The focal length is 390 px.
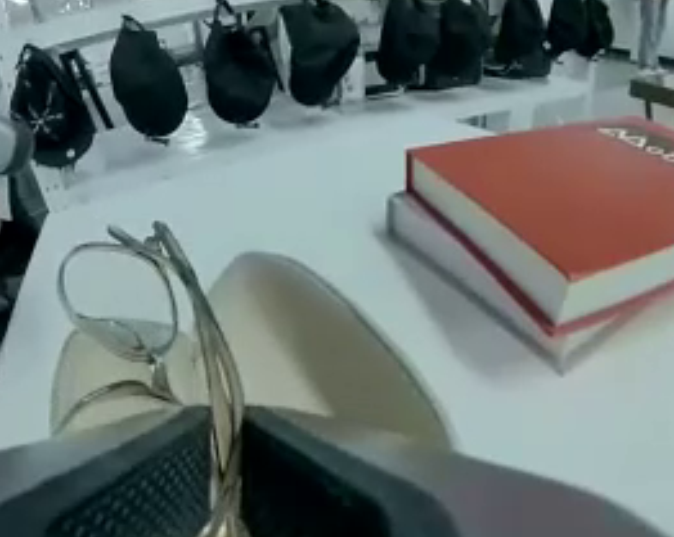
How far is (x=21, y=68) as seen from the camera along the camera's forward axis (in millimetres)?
509

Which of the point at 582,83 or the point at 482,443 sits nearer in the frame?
the point at 482,443

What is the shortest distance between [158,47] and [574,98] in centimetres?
162.4

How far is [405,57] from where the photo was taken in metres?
0.889

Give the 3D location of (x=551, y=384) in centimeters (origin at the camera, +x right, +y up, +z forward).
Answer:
(11.7, -6.3, 20.8)

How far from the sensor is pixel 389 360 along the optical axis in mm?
154

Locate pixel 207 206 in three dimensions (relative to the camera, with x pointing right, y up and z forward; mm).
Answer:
(-135, 64, 388)

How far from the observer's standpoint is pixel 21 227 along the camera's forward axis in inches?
38.34

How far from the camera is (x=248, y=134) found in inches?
36.97

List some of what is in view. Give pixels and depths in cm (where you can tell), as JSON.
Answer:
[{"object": "glasses", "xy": [122, 299]}, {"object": "case", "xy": [320, 343], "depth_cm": 17.9}]

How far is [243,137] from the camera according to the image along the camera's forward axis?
933 millimetres

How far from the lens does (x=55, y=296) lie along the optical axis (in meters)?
0.271

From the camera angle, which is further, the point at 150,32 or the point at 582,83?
the point at 582,83

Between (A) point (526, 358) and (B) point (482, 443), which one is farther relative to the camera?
(A) point (526, 358)

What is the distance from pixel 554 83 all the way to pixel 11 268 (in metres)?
2.107

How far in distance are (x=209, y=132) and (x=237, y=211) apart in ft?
2.324

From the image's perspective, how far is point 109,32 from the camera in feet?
1.955

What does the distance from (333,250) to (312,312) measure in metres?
0.140
